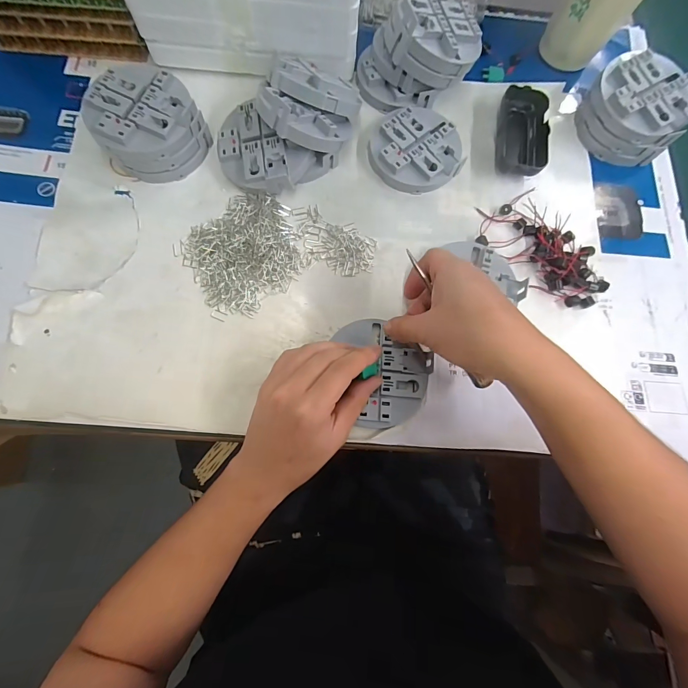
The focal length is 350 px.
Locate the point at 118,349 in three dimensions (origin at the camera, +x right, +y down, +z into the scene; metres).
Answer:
(-0.219, 0.005, 0.328)

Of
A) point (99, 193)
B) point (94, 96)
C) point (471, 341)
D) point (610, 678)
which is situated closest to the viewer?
point (471, 341)

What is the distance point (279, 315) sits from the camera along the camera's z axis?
0.354m

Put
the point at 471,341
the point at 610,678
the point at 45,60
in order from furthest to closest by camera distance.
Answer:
the point at 610,678, the point at 45,60, the point at 471,341

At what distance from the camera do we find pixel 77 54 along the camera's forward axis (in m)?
0.403

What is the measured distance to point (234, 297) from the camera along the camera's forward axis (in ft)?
1.151

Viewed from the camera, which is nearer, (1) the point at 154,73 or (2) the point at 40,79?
(1) the point at 154,73

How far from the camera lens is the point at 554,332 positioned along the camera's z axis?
36.7 centimetres

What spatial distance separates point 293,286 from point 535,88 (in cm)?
36.6

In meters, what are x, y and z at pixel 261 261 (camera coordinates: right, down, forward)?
(-0.086, -0.085, 0.356)

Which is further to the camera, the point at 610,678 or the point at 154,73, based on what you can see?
the point at 610,678

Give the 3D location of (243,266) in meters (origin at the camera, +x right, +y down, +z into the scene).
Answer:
(-0.104, -0.079, 0.353)

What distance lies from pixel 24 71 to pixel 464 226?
549 millimetres

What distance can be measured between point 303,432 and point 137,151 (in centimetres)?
31.9

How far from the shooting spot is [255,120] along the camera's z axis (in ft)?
1.194

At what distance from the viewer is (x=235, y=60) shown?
396 mm

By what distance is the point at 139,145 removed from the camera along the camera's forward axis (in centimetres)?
33.1

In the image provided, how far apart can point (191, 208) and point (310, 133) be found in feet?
0.490

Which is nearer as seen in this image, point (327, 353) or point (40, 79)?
point (327, 353)

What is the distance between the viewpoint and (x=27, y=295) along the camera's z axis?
32.8 centimetres

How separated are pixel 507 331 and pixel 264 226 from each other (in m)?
0.256

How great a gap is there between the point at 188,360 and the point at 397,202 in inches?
11.02

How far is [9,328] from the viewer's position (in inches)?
12.48
